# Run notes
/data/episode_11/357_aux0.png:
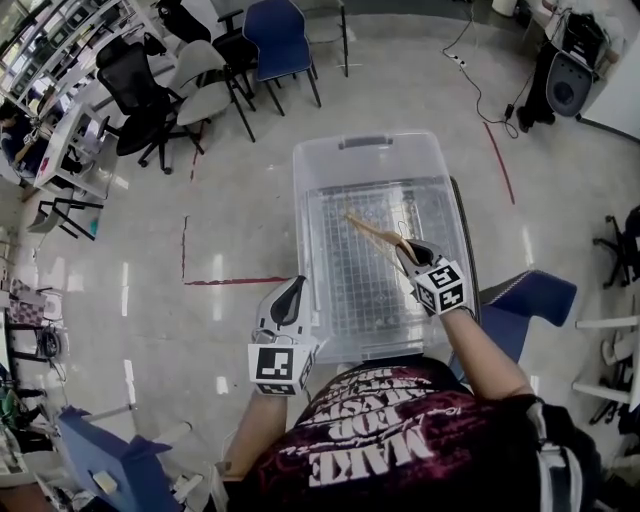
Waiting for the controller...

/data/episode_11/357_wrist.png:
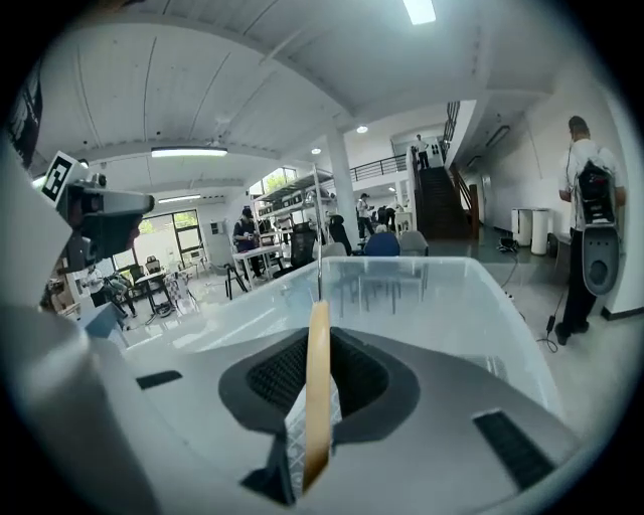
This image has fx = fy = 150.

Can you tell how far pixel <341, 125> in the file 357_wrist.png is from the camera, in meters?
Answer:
2.0
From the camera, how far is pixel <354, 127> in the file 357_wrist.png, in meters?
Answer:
2.1
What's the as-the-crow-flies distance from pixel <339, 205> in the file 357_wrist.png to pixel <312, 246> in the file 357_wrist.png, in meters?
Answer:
0.9
